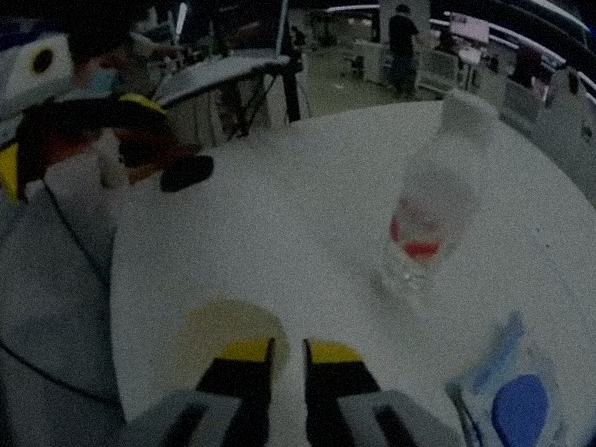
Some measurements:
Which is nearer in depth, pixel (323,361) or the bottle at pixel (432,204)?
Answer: pixel (323,361)
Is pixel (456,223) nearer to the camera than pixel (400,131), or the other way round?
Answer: pixel (456,223)
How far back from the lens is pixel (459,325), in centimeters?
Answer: about 16.8 centimeters
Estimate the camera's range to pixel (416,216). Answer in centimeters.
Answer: about 13.4 centimeters
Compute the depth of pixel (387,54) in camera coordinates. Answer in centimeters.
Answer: about 277.7 centimeters
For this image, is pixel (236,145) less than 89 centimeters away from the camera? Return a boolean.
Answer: true
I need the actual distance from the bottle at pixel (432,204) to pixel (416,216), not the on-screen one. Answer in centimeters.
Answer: about 1.6 centimeters
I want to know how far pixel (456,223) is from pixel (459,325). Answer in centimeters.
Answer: about 12.5 centimeters
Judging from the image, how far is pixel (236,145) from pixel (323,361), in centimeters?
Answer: about 41.8 centimeters
